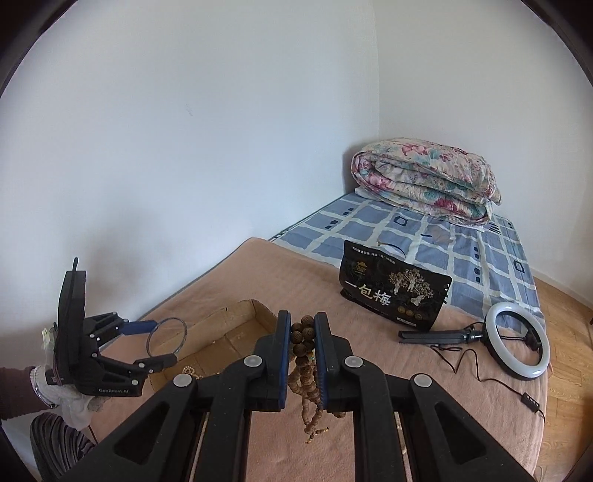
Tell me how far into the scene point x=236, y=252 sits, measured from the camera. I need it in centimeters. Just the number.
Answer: 68.5
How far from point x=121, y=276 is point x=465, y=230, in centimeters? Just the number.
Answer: 125.7
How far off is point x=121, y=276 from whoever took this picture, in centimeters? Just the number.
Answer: 42.1
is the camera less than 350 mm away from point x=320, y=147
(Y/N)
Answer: N
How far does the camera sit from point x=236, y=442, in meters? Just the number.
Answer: 0.040
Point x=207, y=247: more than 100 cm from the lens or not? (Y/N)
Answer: N
